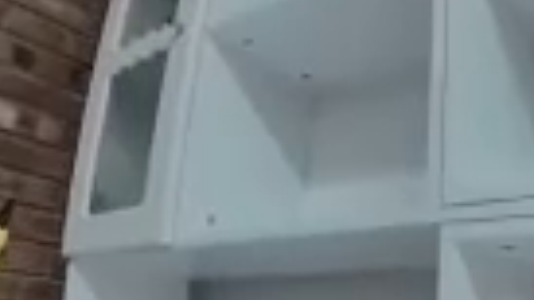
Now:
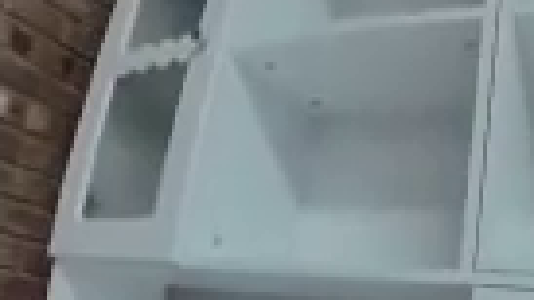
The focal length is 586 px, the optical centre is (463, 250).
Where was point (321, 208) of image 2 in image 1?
[325, 182]
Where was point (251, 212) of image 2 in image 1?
[244, 188]
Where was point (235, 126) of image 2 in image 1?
[221, 105]
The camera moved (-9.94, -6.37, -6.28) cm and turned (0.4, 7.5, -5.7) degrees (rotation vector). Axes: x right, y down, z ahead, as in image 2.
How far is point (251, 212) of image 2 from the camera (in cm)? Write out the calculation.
In image 1: (244, 188)
Lens distortion: too large to triangulate
Depth ≈ 86.0 cm
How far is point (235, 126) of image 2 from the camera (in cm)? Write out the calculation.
In image 1: (221, 105)
Lens distortion: too large to triangulate
Depth ≈ 81.4 cm
